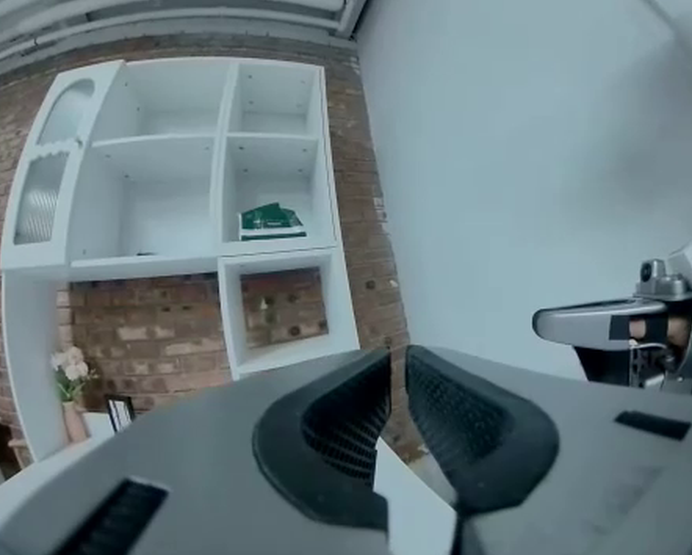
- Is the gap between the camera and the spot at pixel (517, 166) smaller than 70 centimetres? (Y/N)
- Y
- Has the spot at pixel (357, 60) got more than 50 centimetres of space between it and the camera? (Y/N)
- Y
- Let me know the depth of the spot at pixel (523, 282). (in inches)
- ~16.8 inches
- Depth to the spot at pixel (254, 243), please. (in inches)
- ~21.7 inches
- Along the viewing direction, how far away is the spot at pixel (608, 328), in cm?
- ~10.4 centimetres
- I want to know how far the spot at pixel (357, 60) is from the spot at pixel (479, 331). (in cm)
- ~155.4 centimetres
